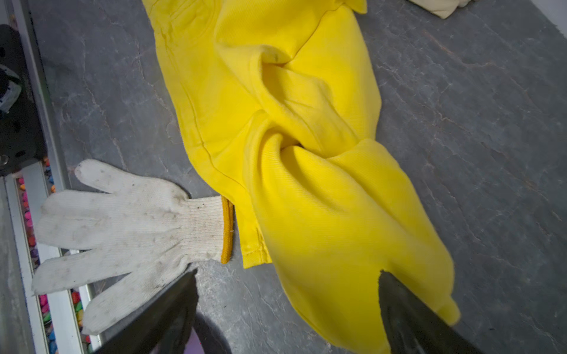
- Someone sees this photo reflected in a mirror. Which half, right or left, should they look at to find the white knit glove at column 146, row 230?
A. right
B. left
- A. right
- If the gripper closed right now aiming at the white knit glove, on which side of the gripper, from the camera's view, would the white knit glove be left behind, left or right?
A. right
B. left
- B. left
